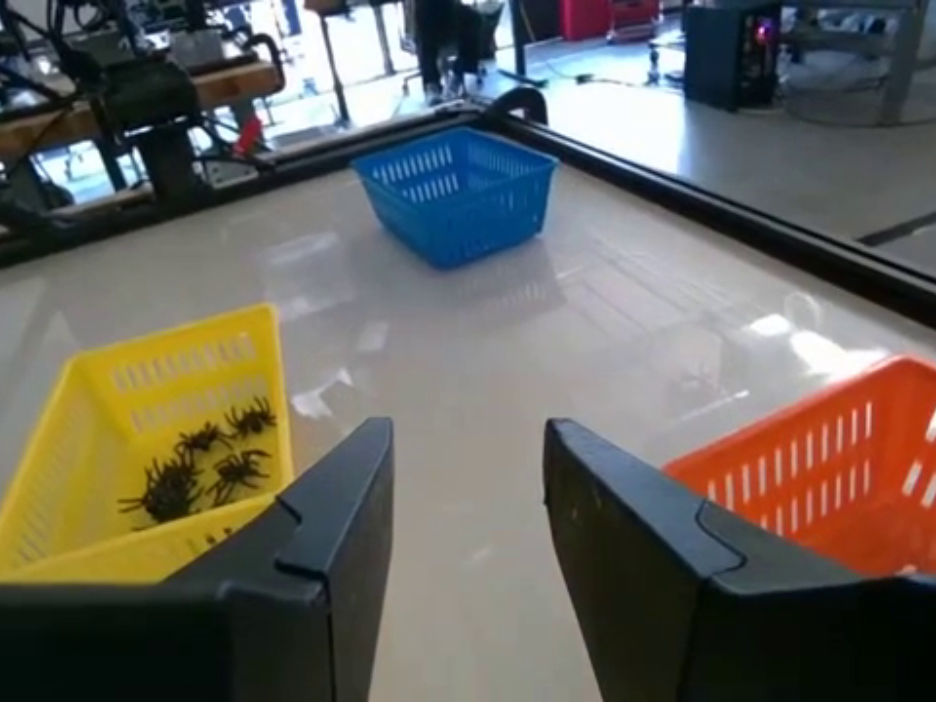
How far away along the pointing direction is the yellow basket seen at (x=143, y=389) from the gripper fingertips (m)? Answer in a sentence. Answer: The approach-axis offset between the TCP and the yellow basket seen at (x=143, y=389) is 0.216 meters.
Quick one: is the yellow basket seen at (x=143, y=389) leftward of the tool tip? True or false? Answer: true
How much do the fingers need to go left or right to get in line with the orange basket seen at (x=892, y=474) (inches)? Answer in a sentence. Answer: With respect to the gripper tips, the lateral displacement of the orange basket seen at (x=892, y=474) is 6.5 inches right.
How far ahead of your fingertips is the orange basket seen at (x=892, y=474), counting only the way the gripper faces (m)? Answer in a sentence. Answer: The fingertips would come level with the orange basket seen at (x=892, y=474) after a forward move of 0.107 meters.
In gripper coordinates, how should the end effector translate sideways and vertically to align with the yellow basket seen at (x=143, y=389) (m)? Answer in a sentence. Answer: The sideways and vertical offset from the gripper's axis to the yellow basket seen at (x=143, y=389) is 0.163 meters left and 0.086 meters down.
